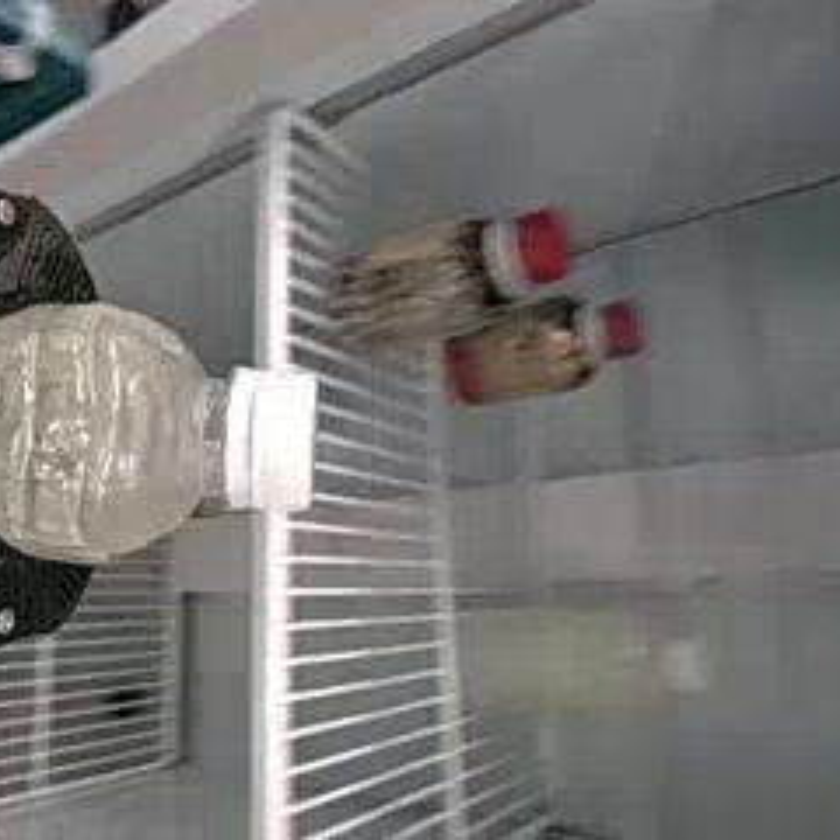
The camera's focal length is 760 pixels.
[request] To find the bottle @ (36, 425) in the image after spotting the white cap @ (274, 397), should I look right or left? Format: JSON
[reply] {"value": "left"}
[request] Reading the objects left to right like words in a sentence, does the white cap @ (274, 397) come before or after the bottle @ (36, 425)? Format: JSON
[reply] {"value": "after"}
